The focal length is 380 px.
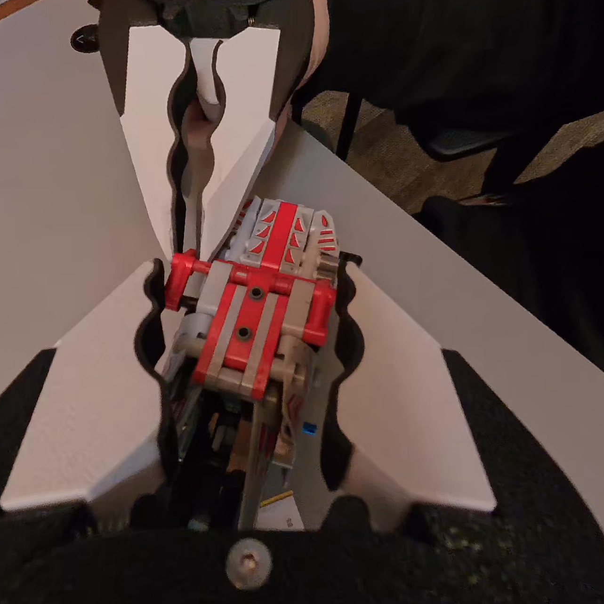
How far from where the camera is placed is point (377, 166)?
121.9cm

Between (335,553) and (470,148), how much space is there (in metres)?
0.364

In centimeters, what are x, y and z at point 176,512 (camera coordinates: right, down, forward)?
(-4.6, 7.6, 13.1)

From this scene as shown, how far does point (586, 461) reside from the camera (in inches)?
8.68

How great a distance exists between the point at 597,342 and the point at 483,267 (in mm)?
94

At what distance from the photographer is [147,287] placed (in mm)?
112

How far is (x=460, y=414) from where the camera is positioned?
0.081 metres

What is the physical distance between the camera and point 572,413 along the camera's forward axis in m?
0.229

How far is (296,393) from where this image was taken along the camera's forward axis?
136 millimetres

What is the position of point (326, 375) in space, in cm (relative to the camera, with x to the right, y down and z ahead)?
(1.2, 4.3, 22.3)

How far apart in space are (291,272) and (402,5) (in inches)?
7.97

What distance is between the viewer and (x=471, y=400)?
0.278 feet

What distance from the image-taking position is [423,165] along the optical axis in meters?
1.230

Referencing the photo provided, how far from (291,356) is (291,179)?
6.81 inches

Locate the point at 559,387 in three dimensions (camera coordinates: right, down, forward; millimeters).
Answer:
(140, 48, 233)

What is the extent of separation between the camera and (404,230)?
263 mm
